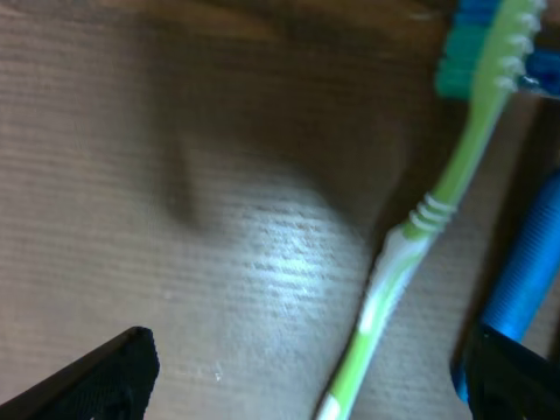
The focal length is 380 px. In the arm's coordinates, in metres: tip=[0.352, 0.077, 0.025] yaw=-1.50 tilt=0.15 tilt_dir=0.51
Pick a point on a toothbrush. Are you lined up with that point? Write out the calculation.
Toothbrush: pixel (482, 77)
Spot straight below the gripper: (304, 277)
Gap right in the picture ≈ 0.045 m
Gap up in the picture ≈ 0.065 m
Picture right, in the arm's axes = (cos(yaw), sin(yaw)) = (cos(-1.50), sin(-1.50)) = (0.071, -0.997)
Picture up, in the arm's axes = (-sin(yaw), cos(yaw)) = (0.997, 0.071)
Move = gap right * picture right + gap up * picture up = 0.045 * (0.071, -0.997) + 0.065 * (0.997, 0.071) = (0.068, -0.040) m
Target = tip + move = (0.352, 0.077) + (0.068, -0.040) = (0.420, 0.037) m
Length of the move = sqrt(0.068^2 + (-0.040)^2) = 0.079 m
Lined up (within 0.02 m)? 0.079 >= 0.02, so no
